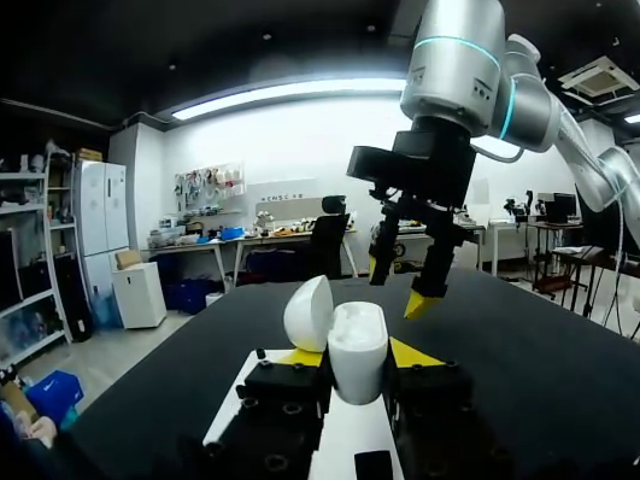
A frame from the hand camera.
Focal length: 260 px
- range to the point at x=555, y=379: 14.8 cm
- range to the point at x=539, y=101: 16.5 cm
- range to the point at x=565, y=328: 22.2 cm
- range to the point at x=197, y=109: 271.0 cm
- range to the point at x=400, y=286: 56.2 cm
- range to the point at x=373, y=299: 49.9 cm
- the point at x=318, y=456 camera range: 13.9 cm
